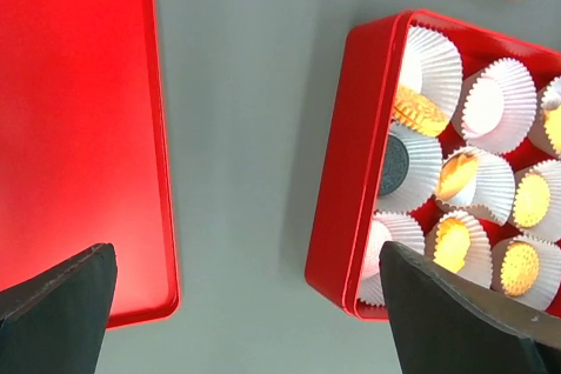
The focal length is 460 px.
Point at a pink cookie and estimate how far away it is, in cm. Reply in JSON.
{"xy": [485, 105], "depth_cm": 36.6}
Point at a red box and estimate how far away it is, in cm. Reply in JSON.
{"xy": [374, 46], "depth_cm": 29.7}
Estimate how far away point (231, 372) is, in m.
0.341
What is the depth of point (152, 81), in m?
0.287
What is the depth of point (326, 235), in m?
0.327
